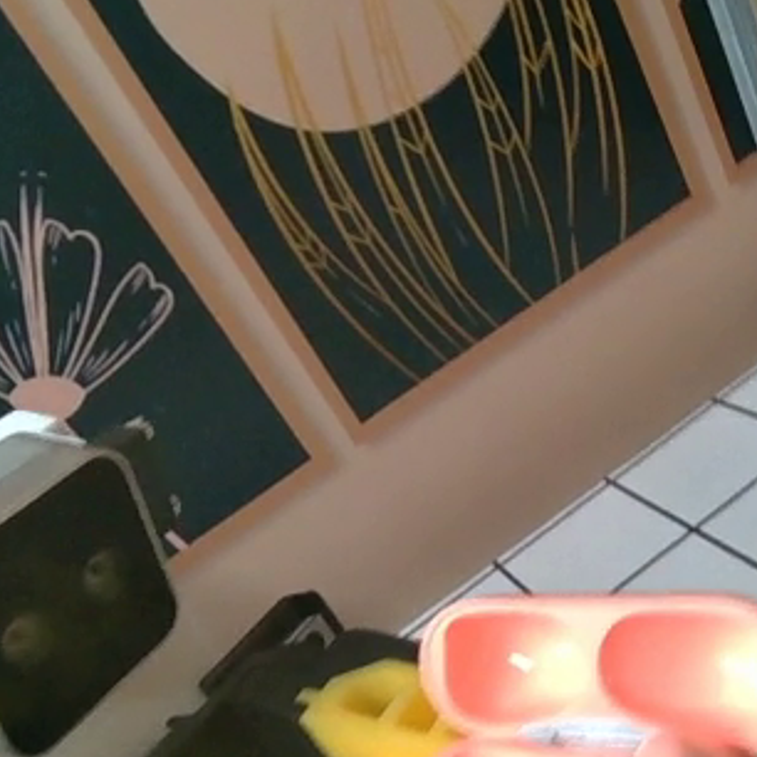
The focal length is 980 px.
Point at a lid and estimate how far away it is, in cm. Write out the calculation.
Location: (624, 669)
Opposite edges: (610, 742), (616, 593)
Size in the image = sqrt((616 - 610)^2 + (742 - 593)^2) = 149 px
Physical size ≈ 2.2 cm
Distance from the camera = focal length * physical size / size in the image = 980 * 2.2 / 149 = 14.5 cm
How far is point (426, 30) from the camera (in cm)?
63.2
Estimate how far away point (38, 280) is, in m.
0.589
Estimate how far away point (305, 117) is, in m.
0.620
